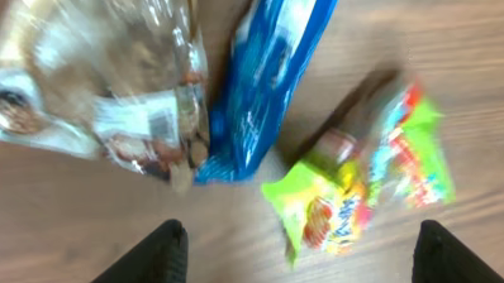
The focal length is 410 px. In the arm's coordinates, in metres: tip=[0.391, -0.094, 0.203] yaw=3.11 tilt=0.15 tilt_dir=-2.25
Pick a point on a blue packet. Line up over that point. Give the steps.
Blue packet: pixel (277, 34)
Spot straight below the gripper: (269, 63)
Error right in the image: about 0.005 m
Error up in the image: about 0.018 m
Image right, in the arm's axes = (cos(yaw), sin(yaw)) = (cos(3.11), sin(3.11)) = (-1.000, 0.032)
Image up, in the arm's axes = (-sin(yaw), cos(yaw)) = (-0.032, -1.000)
Move = error right * image right + error up * image up = 0.005 * (-1.000, 0.032) + 0.018 * (-0.032, -1.000) = (-0.006, -0.018) m
Target = tip + move = (0.391, -0.094) + (-0.006, -0.018) = (0.385, -0.112) m
Distance to move = sqrt((-0.006)^2 + (-0.018)^2) = 0.019 m
Lined up already (within 0.02 m)? 0.019 < 0.02, so yes
